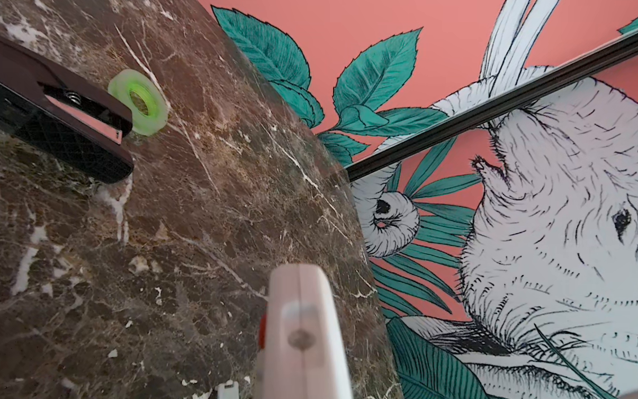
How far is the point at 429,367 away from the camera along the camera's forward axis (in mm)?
762

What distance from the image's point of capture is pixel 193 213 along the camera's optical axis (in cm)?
32.0

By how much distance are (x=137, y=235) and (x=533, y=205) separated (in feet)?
2.581

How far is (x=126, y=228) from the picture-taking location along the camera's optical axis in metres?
0.247

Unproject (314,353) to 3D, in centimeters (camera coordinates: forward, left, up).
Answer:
(6.3, 0.1, -2.6)

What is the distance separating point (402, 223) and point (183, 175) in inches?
26.11

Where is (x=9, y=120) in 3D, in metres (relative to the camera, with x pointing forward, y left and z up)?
(0.189, 0.173, 0.041)

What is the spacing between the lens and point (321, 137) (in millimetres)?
857

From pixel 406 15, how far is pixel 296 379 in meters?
0.686

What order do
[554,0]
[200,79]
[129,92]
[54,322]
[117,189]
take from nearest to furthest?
1. [54,322]
2. [117,189]
3. [129,92]
4. [200,79]
5. [554,0]

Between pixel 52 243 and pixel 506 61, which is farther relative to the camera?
pixel 506 61

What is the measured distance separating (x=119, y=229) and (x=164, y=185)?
0.215ft

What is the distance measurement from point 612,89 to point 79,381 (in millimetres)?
1008

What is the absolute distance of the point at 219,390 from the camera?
26.1cm

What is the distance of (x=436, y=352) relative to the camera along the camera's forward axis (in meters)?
0.766

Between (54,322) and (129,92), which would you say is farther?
(129,92)

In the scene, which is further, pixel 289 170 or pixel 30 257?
pixel 289 170

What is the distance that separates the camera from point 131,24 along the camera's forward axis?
33.6cm

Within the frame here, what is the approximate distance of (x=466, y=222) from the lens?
831mm

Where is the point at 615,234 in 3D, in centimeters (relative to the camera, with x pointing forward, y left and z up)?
(70.2, -55.2, -6.2)

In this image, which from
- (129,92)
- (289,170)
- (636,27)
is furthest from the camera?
(636,27)

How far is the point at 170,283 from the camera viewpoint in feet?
0.876

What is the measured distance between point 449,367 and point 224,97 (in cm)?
66.0
